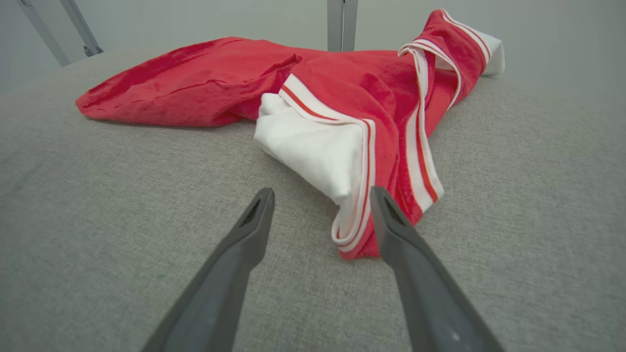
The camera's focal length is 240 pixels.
Prompt: What is the depth value of pixel column 48, row 77 (centimetres)?
Response: 36.4

Prompt: What's the z-distance of pixel column 174, row 225 from the camera (centimetres)?
Response: 14.9

Prompt: What's the range from the camera to pixel column 570, row 206 (centimetres)?
Response: 14.5

Prompt: Depth check: which is nearer the camera, pixel column 123, row 101 or pixel column 338, row 134?
Response: pixel column 338, row 134

Prompt: How far off is pixel column 72, row 114 from whoever took this picture (centimetres)?
Response: 25.1

Prompt: how far away is pixel column 113, row 59 from the camera in this shot
Answer in centimetres.
Response: 38.7

